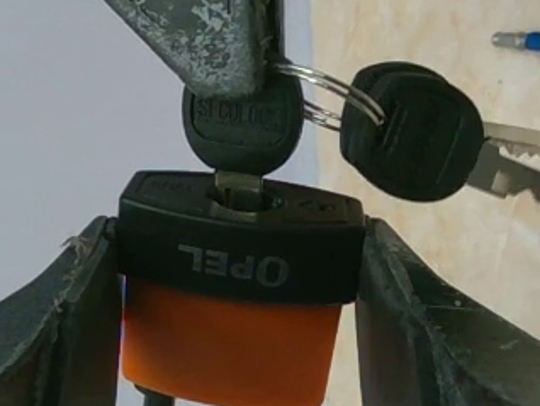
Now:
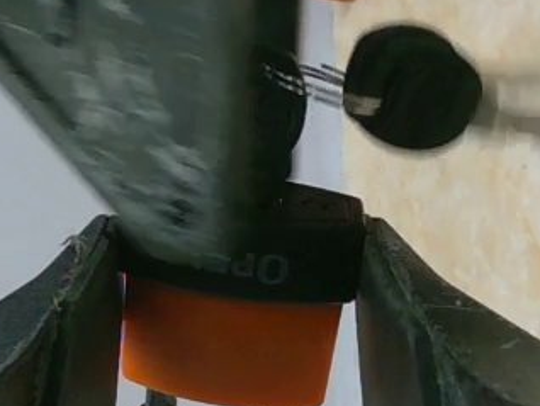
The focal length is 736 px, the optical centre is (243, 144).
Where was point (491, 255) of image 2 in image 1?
hidden
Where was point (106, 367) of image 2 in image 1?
on the gripper
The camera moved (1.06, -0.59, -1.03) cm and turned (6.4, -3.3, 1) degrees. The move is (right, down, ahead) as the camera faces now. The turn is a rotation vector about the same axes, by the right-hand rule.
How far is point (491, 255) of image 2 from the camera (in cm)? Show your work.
In image 1: hidden, so can't triangulate
Estimated depth ≈ 49.7 cm
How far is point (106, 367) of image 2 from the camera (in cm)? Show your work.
In image 1: it moves with the camera, so can't triangulate
Estimated depth ≈ 11.6 cm
